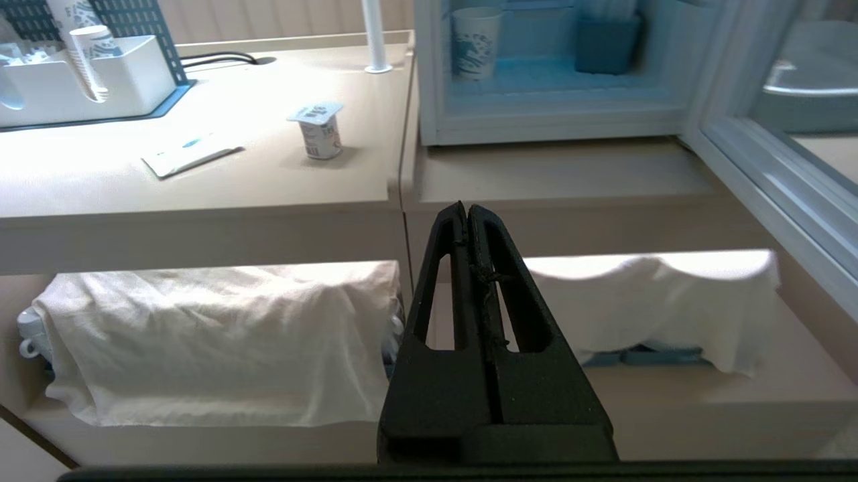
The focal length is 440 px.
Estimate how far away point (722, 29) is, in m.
0.47
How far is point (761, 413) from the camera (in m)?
0.86
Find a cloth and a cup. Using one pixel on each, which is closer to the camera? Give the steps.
Cloth: pixel (222, 347), depth ~ 85.5 cm
Cup: pixel (474, 21), depth ~ 60.9 cm
Compare the depths: 60.9 < 85.5
Answer: cup
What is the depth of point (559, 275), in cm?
77.1
